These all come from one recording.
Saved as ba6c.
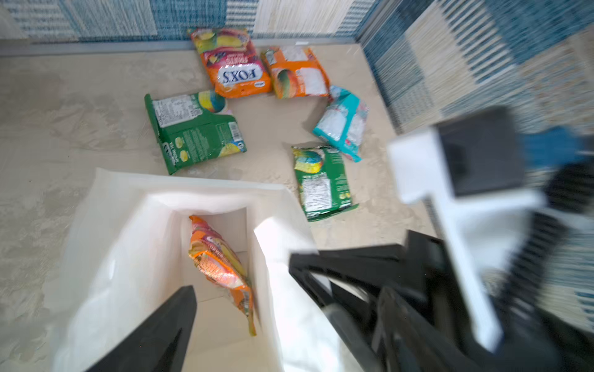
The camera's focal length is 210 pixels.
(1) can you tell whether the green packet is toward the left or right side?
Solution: left
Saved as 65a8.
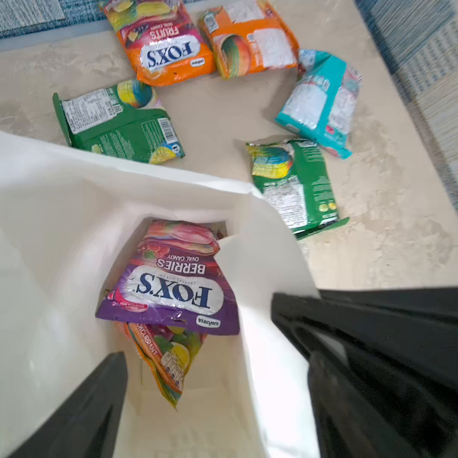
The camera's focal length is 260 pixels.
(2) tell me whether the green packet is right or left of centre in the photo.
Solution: left
